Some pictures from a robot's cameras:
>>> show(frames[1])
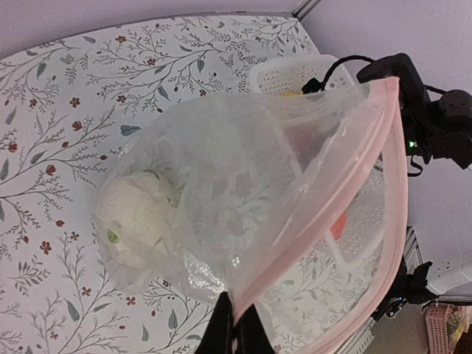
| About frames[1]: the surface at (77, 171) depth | 30.0 cm |
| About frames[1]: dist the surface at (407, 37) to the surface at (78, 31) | 70.8 cm |
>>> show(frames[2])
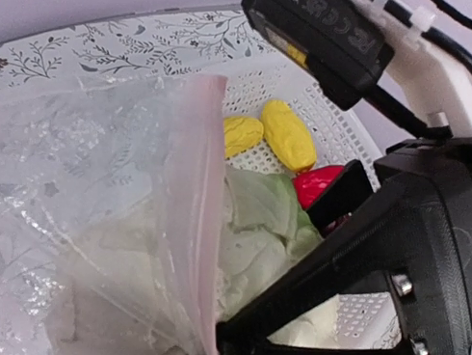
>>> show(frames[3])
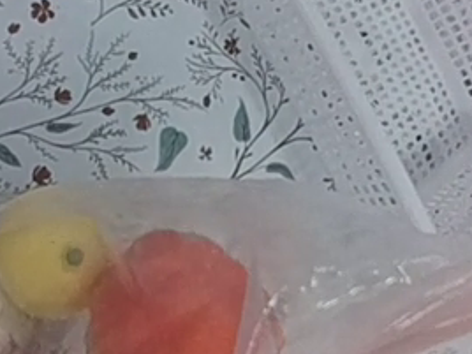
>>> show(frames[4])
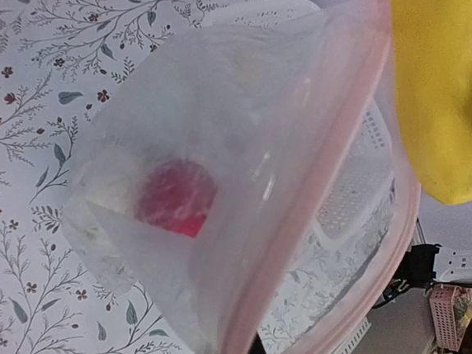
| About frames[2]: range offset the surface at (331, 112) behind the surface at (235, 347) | 37.9 cm |
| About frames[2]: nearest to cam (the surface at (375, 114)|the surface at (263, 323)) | the surface at (263, 323) |
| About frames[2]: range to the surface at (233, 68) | 36.5 cm |
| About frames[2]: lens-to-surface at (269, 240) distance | 12.8 cm |
